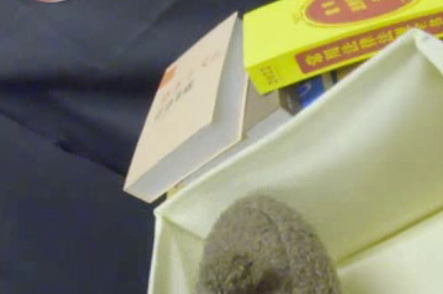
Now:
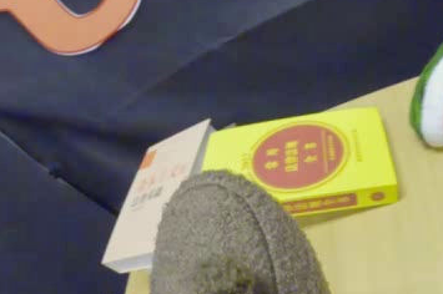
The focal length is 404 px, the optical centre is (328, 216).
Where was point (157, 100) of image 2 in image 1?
[167, 28]
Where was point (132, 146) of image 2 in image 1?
[144, 88]
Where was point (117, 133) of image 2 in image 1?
[125, 78]
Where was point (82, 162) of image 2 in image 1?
[89, 126]
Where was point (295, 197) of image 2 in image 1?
[373, 25]
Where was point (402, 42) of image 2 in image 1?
out of view
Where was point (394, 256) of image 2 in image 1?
out of view
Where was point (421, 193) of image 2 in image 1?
out of view
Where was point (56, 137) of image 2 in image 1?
[57, 103]
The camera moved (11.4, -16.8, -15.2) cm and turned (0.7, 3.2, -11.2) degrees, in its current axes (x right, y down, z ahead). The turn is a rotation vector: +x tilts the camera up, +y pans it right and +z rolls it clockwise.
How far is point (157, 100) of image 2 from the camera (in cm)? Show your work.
In image 1: (167, 28)
Lens distortion: too large to triangulate
Depth by eye ≈ 80.3 cm
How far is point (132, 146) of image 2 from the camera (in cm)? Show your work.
In image 1: (144, 88)
Lens distortion: too large to triangulate
Depth by eye ≈ 90.5 cm
